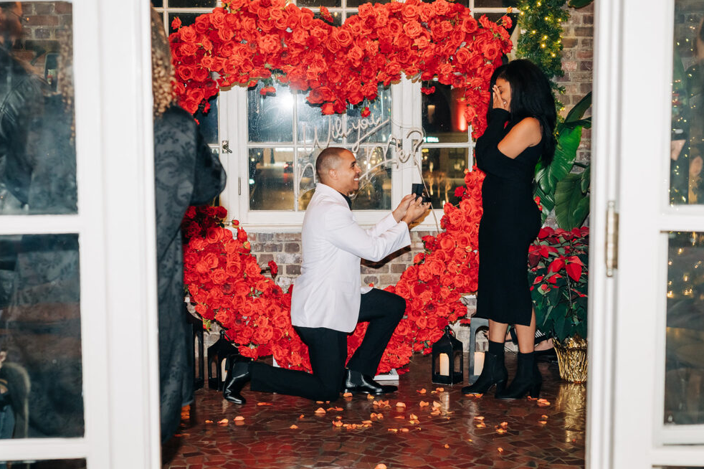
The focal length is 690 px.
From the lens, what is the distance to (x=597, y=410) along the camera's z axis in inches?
61.0

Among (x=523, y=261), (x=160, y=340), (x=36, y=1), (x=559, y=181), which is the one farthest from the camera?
(x=559, y=181)

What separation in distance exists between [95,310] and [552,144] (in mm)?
2667

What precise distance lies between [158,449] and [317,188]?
227 cm

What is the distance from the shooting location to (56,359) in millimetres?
1494

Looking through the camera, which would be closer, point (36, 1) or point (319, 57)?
point (36, 1)

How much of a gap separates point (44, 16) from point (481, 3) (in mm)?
3941

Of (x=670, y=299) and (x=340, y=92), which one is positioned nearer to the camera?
(x=670, y=299)

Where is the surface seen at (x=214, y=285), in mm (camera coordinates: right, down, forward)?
(-764, 285, 3838)

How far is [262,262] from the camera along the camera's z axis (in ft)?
16.1

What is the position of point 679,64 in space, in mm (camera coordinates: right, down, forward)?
(698, -363, 1470)

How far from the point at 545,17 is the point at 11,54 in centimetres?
393

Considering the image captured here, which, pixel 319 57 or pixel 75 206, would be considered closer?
pixel 75 206

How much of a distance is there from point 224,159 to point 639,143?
12.2 ft

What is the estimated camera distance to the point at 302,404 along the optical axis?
375cm

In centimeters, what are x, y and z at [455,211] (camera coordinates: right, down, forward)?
(58, -13, 389)

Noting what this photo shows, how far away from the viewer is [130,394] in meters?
1.49

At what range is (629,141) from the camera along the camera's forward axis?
1.47m

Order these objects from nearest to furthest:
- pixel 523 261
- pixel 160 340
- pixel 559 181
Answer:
pixel 160 340
pixel 523 261
pixel 559 181

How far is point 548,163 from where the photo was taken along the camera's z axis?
143 inches

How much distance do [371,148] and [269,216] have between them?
87 cm

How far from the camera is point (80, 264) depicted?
146 centimetres

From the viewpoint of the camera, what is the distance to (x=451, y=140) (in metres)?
4.92
